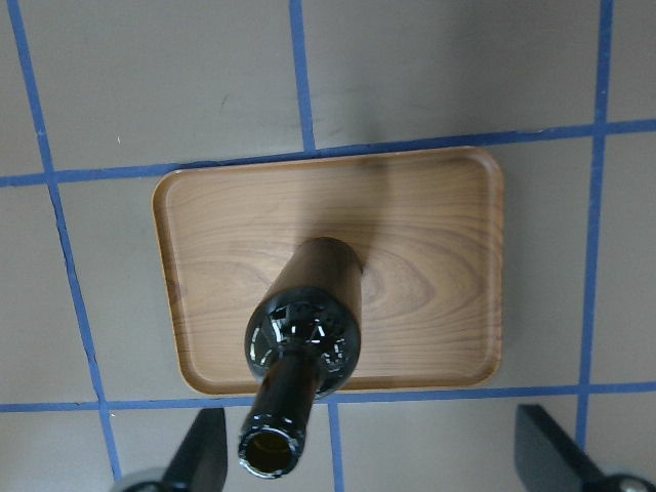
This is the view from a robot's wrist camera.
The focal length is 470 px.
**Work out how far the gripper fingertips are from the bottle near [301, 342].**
roughly 106 mm

